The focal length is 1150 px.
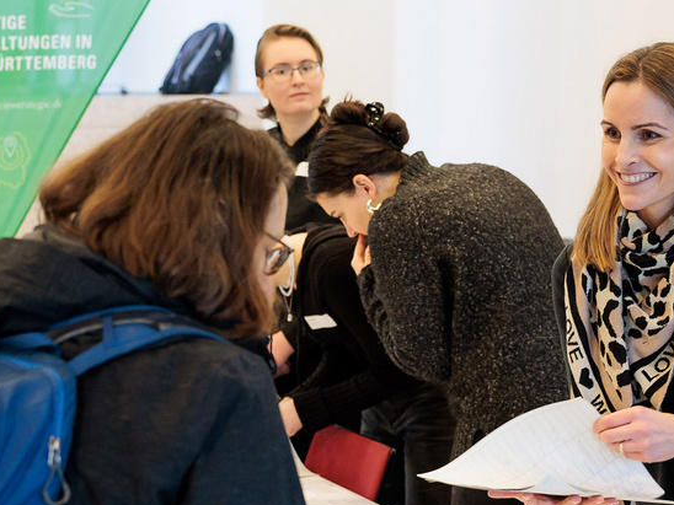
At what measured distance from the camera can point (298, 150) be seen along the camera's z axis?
4139 millimetres

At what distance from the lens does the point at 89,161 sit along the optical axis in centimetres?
139

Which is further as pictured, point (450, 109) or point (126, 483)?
point (450, 109)

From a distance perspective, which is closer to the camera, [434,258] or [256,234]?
[256,234]

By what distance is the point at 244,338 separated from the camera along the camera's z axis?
4.49ft

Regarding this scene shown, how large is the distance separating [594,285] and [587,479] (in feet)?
1.47

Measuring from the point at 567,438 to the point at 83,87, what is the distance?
3.32 meters

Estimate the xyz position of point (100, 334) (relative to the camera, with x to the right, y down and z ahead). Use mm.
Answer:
(-259, 90, 1237)

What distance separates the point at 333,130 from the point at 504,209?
0.53 metres

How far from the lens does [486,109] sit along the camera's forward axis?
5.66 m

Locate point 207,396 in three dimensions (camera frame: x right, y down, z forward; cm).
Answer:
(-14, 15, 118)

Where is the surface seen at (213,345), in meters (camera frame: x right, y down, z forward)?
(-0.13, 0.10, 1.23)

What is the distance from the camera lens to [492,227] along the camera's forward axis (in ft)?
8.76

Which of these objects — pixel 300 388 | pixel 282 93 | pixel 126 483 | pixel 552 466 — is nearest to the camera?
pixel 126 483

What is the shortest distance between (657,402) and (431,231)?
2.69ft

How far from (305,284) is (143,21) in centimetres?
361

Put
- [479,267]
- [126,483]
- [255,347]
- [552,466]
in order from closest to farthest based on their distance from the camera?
1. [126,483]
2. [255,347]
3. [552,466]
4. [479,267]

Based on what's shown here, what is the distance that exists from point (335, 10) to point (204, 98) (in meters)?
4.46

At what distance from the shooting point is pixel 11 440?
115cm

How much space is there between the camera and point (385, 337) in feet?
9.29

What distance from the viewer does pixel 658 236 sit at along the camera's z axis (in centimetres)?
200

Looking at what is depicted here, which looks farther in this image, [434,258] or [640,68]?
[434,258]

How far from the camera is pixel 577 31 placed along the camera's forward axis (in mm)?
5133
